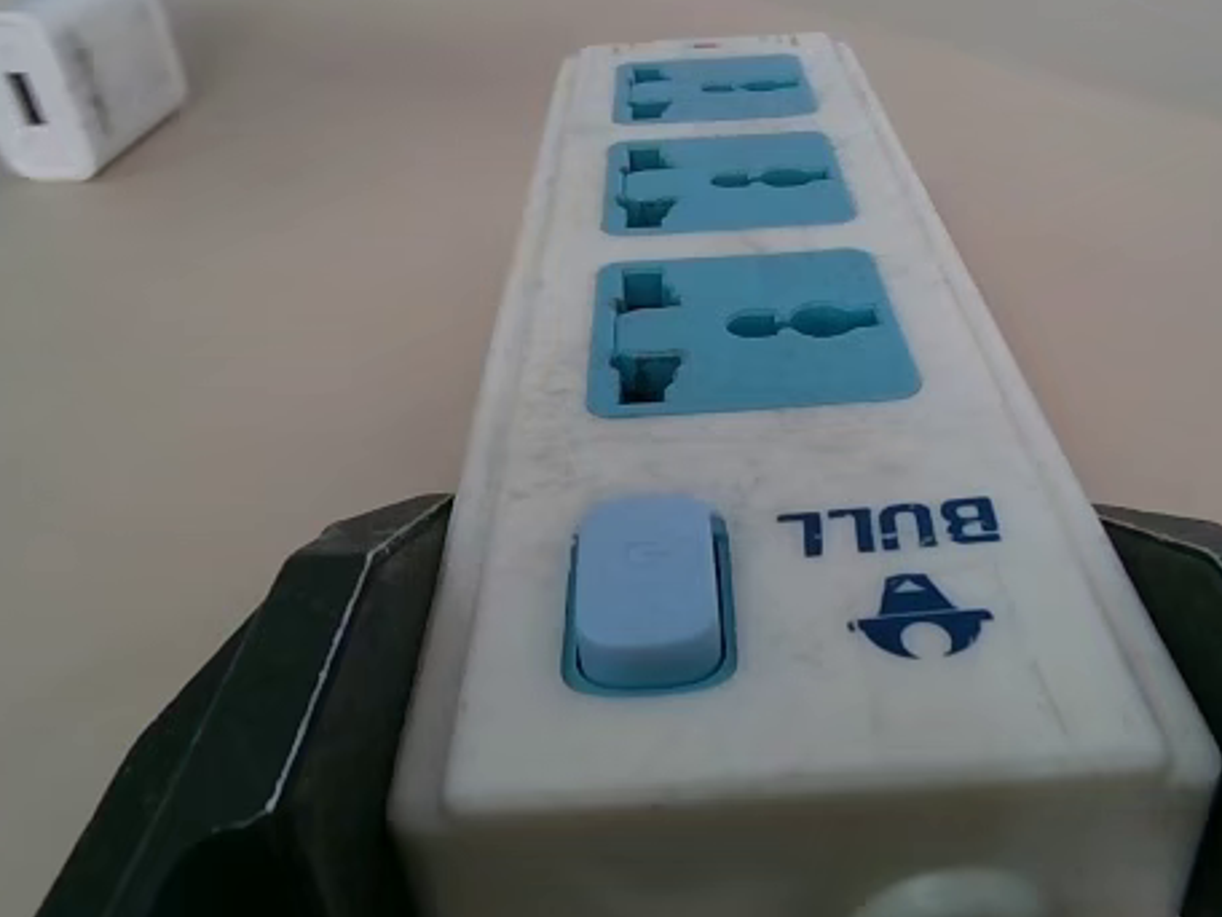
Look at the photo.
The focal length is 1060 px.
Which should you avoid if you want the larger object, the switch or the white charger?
the switch
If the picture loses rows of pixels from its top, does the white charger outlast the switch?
no
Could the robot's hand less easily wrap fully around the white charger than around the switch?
yes
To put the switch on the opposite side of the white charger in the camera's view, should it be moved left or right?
left
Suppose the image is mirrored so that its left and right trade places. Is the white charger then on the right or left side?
right
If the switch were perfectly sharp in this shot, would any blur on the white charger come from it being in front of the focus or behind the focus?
behind the focus
